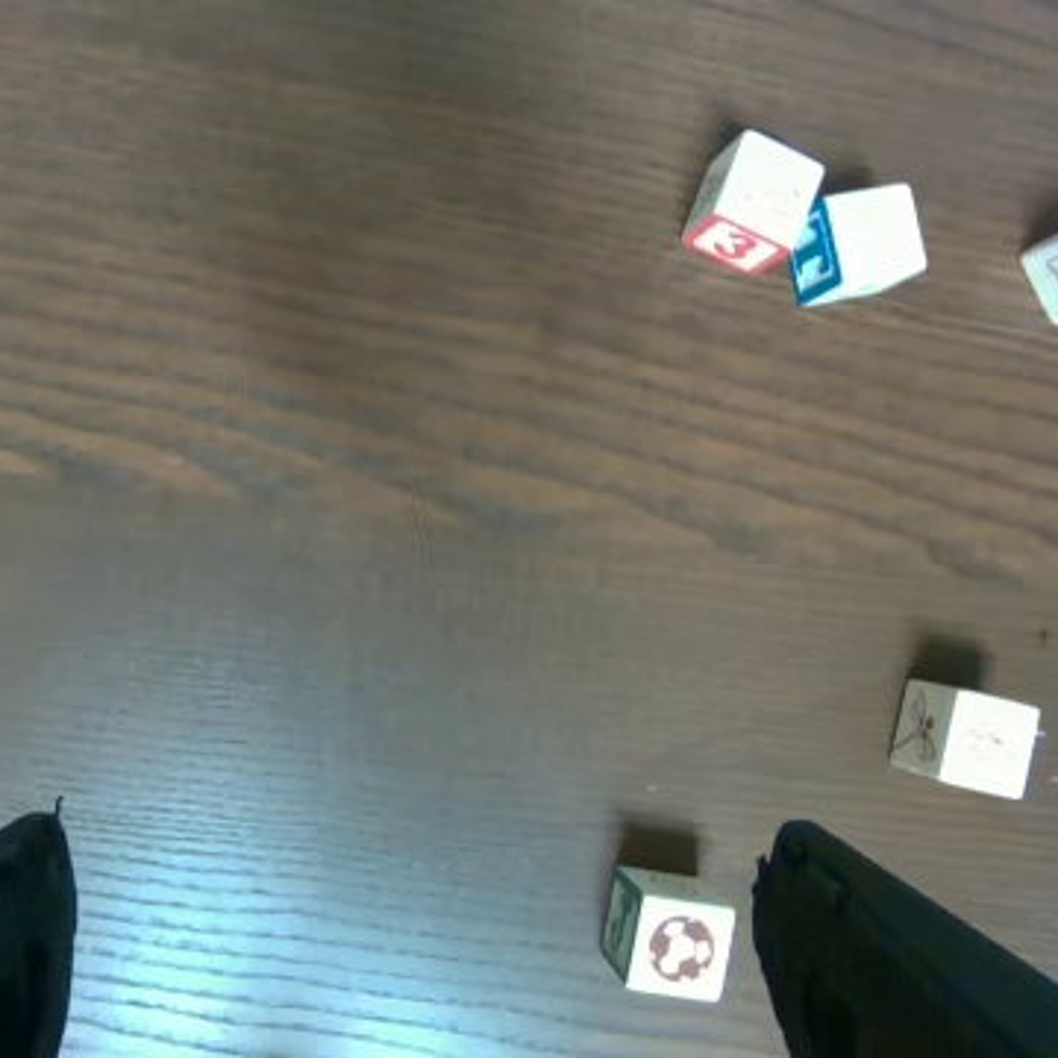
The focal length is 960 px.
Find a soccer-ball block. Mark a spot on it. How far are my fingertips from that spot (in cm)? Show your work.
Where the fingertips would meet: at (409, 868), depth ≈ 9.5 cm
Soccer-ball block: at (668, 921), depth ≈ 28.9 cm
Forward = object depth - fingertip depth = 28.9 - 9.5 = 19.4 cm
Right of the fingertips ≈ 7.7 cm
Down from the fingertips ≈ 8.5 cm
Straight-line distance = √(forward² + right² + down²) = √(19.4² + 7.7² + 8.5²) = 22.5 cm
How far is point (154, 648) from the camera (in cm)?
30.6
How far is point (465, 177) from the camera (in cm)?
32.3
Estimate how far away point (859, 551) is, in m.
0.334
